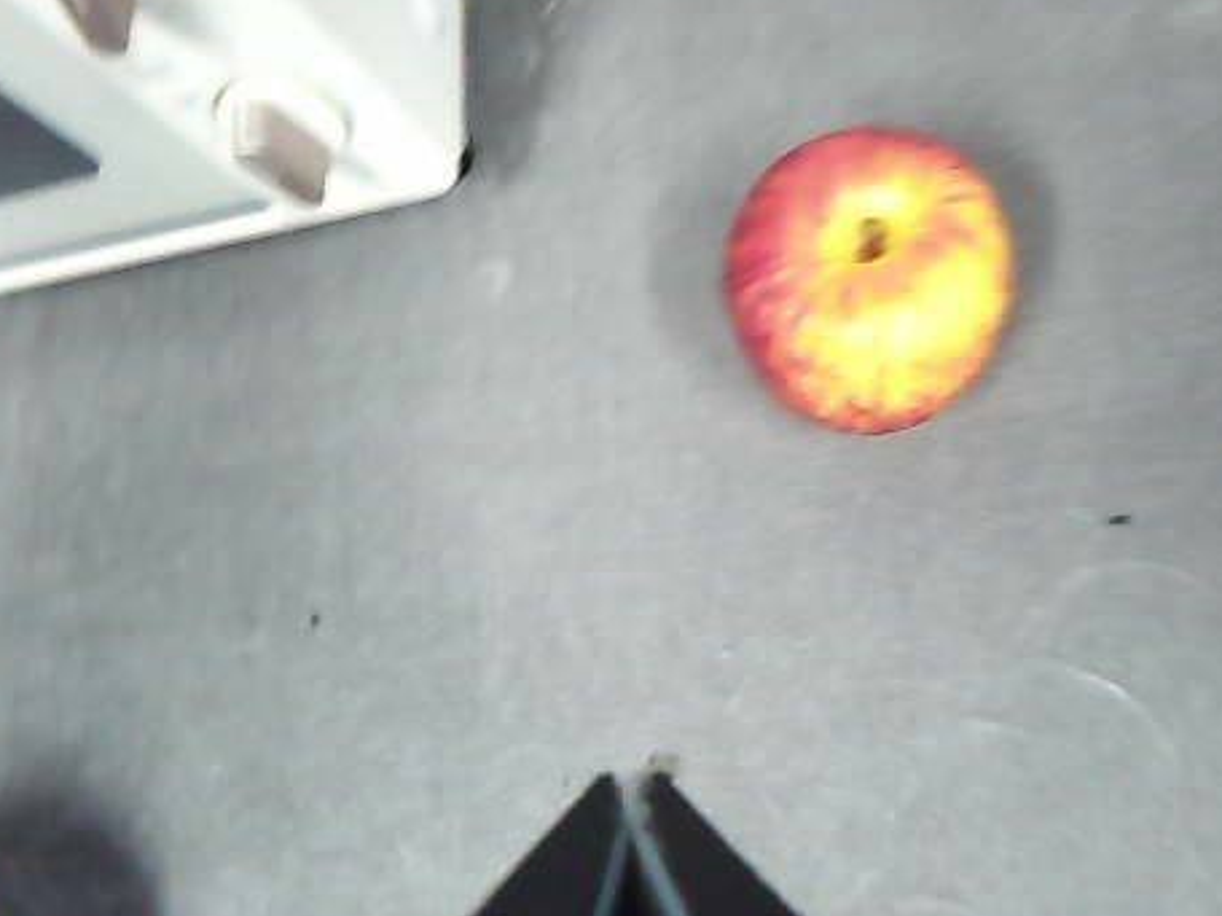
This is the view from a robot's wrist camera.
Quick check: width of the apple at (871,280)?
7.2 centimetres
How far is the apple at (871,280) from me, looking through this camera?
29.8 centimetres
